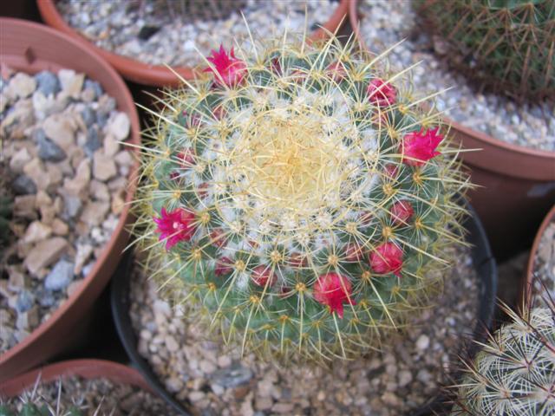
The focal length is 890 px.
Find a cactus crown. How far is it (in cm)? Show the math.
Location: (300, 196)
Edges: (180, 89), (417, 308)
Size in the image = sqrt((417 - 180)^2 + (308 - 89)^2) = 323 px
True size: about 7.5 cm
Distance from the camera = focal length * true size / size in the image = 890 * 7.5 / 323 = 20.7 cm
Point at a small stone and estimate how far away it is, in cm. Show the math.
Location: (45, 254)
Edges: (27, 267), (64, 239)
Size in the image = sqrt((64 - 27)^2 + (267 - 239)^2) = 46 px
True size: about 1.4 cm
Distance from the camera = focal length * true size / size in the image = 890 * 1.4 / 46 = 27.1 cm
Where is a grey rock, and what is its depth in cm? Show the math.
Location: (232, 376)
Edges: (212, 379), (251, 373)
Size in the image = sqrt((251 - 212)^2 + (379 - 373)^2) = 39 px
True size: about 1.2 cm
Distance from the camera = focal length * true size / size in the image = 890 * 1.2 / 39 = 27.4 cm
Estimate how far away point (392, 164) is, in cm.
20.7
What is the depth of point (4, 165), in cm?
28.4
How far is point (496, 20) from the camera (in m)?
0.261
